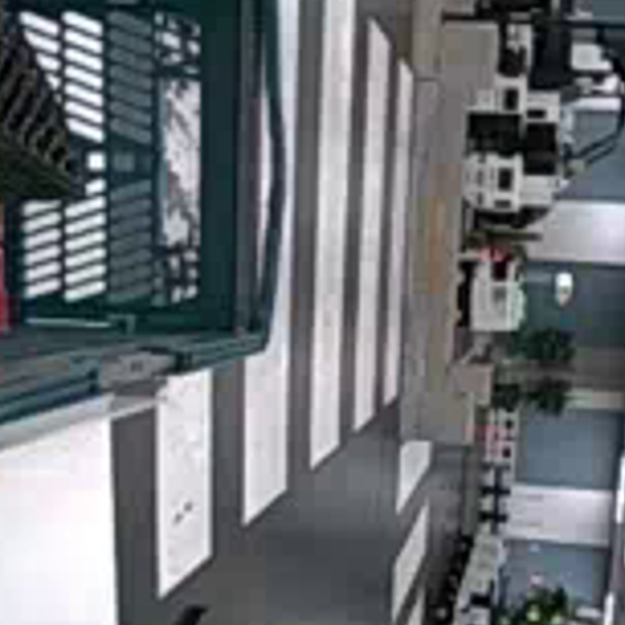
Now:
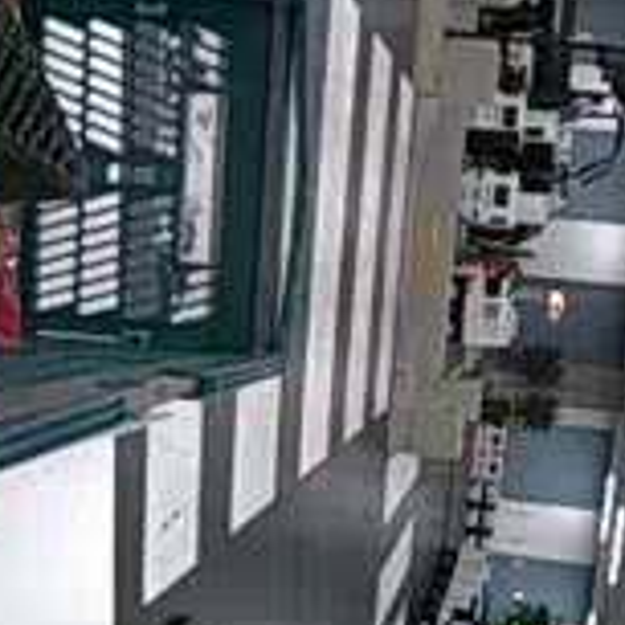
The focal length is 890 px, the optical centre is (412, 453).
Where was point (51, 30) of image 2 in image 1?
[26, 23]
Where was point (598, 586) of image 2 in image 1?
[615, 567]
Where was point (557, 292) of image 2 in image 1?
[564, 274]
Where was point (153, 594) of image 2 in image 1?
[168, 586]
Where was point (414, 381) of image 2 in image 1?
[424, 367]
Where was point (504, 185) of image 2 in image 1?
[507, 168]
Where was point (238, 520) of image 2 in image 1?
[251, 512]
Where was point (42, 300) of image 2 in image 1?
[29, 288]
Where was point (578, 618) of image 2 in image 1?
[596, 601]
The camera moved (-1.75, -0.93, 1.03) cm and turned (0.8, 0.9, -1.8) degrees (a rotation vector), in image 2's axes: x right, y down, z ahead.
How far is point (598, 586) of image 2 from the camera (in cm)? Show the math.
Match in image 1: (615, 567)
Lens distortion: small
Without the rotation = (615, 567) rotated by (-0.8, -0.9, 1.8) degrees = (597, 585)
Shift in x = 597 - 598 = -1 px, too small to triangulate
Depth by eye: about 1115.8 cm
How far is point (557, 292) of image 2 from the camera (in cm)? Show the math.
Match in image 1: (564, 274)
Lens distortion: small
Without the rotation = (564, 274) rotated by (-0.8, -0.9, 1.8) degrees = (555, 292)
Shift in x = 555 - 557 = -2 px, too small to triangulate
Depth by eye: about 1134.9 cm
